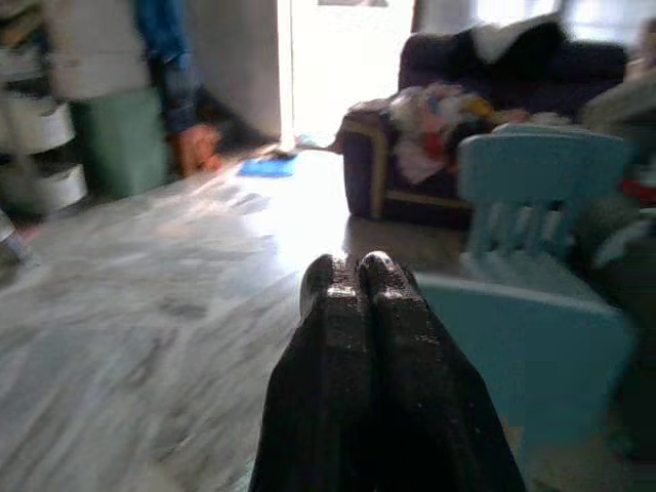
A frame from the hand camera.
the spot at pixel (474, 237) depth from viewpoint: 124.0 centimeters
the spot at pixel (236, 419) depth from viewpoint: 108.0 centimeters
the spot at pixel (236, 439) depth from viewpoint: 103.6 centimeters
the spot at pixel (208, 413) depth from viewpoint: 109.5 centimeters
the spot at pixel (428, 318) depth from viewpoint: 7.2 centimeters
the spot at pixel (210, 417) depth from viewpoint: 108.4 centimeters
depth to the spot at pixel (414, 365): 6.1 centimeters
